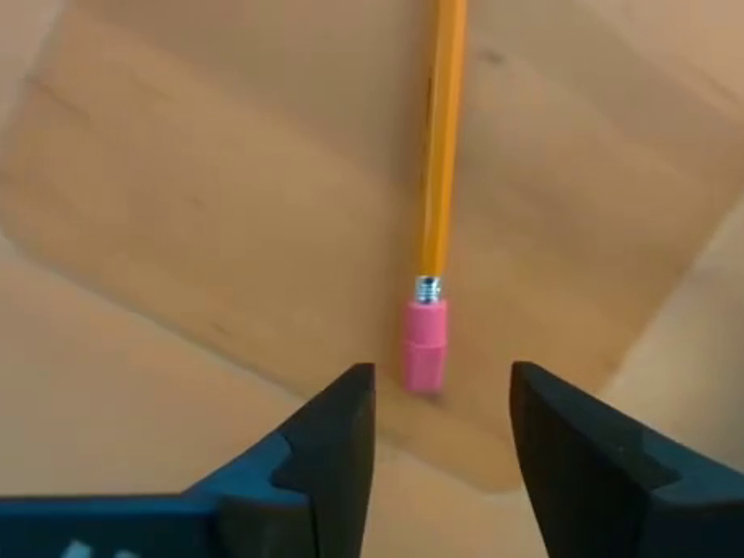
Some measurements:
<question>where's the pencil @ (437, 171) from the tool tip, lateral vertical and depth
(in centimetres)</question>
<answer>0.1 left, then 3.8 up, then 3.6 forward</answer>
